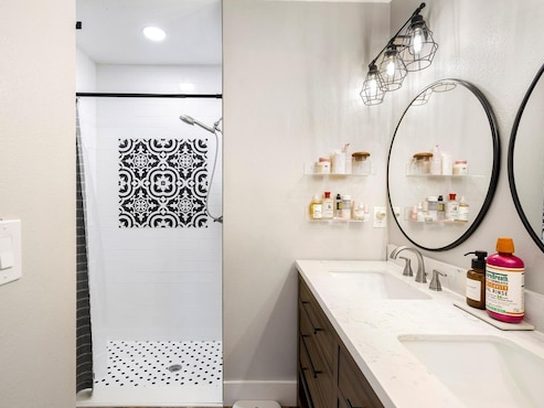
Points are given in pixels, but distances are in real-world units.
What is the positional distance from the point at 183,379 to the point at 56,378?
5.27 ft

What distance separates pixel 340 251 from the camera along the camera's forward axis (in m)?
1.88

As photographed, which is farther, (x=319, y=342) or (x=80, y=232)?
(x=80, y=232)

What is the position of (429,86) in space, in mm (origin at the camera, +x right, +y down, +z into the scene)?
(745, -563, 1485)

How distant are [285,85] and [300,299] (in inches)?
50.4

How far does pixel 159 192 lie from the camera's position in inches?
98.9

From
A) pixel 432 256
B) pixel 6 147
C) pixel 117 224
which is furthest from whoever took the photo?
pixel 117 224

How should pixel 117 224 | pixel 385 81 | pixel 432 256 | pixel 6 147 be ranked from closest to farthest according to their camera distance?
1. pixel 6 147
2. pixel 432 256
3. pixel 385 81
4. pixel 117 224

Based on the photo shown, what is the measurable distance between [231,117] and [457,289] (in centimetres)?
141

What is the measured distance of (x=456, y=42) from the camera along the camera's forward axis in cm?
132

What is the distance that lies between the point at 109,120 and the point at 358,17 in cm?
204

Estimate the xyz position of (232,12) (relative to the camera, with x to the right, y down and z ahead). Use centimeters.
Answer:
(-25, -115, 177)

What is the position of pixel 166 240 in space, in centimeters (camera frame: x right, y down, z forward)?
(-93, 32, 255)

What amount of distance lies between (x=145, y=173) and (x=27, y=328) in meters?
2.07

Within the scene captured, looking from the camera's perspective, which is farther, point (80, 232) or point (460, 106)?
point (80, 232)

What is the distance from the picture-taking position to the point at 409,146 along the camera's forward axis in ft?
5.36

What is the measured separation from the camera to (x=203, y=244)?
2.58m

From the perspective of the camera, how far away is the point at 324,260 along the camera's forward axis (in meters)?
1.86

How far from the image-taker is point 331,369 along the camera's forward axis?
1.04 meters

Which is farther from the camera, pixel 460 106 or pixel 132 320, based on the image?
pixel 132 320

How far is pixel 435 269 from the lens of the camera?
53.6 inches

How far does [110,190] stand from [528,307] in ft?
8.74

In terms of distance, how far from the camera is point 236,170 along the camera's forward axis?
1793 millimetres
